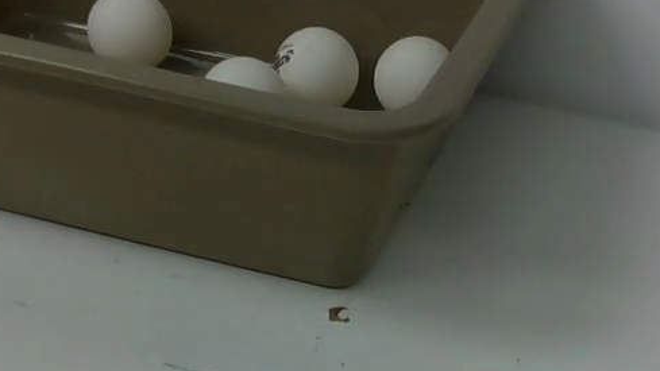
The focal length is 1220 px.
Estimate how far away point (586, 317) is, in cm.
47.7
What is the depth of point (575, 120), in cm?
60.6
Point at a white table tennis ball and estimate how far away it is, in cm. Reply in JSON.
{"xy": [128, 30], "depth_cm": 58.0}
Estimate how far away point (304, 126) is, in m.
0.401
